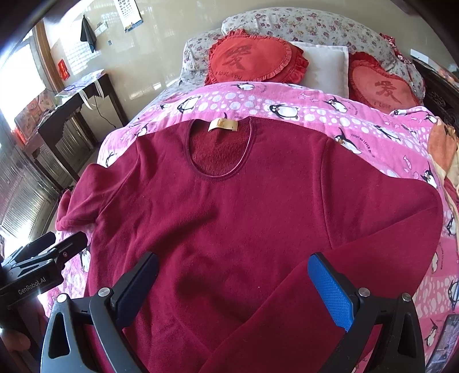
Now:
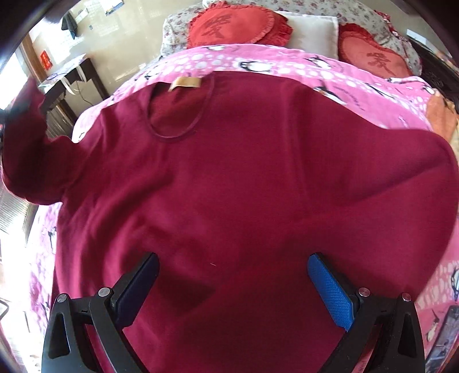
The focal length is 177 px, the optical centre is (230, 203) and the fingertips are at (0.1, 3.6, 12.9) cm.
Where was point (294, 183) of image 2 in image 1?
[320, 223]
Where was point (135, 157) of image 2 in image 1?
[178, 190]
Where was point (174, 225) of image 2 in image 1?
[221, 255]
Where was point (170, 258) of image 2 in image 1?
[219, 283]
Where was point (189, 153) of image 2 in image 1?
[231, 193]
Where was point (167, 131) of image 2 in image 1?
[210, 170]
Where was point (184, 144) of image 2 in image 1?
[226, 184]
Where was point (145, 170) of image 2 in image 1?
[189, 204]
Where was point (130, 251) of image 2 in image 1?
[182, 277]
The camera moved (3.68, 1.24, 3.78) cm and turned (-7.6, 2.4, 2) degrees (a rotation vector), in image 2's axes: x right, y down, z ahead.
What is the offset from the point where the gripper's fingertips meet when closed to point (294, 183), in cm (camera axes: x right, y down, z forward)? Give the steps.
Match in image 1: (320, 223)
Lens distortion: too large to triangulate
Depth by eye ≈ 14.7 cm
Right of the camera ≈ 5.5 cm
Down from the camera ≈ -1.8 cm
From the fingertips = (right, down, depth) - fingertips = (5.5, -1.8, 14.7) - (0.1, 3.6, 12.9) = (5.4, -5.4, 1.8) cm
If I closed now, would that point be between the fingertips? no
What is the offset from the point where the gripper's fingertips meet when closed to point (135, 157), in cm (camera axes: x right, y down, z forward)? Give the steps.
Match in image 1: (178, 190)
Lens distortion: too large to triangulate
Depth by eye ≈ 20.1 cm
Right of the camera ≈ -12.4 cm
Down from the camera ≈ -6.0 cm
From the fingertips = (right, down, depth) - fingertips = (-12.4, -6.0, 20.1) - (0.1, 3.6, 12.9) = (-12.5, -9.6, 7.2) cm
If I closed now, would that point be between the fingertips? no
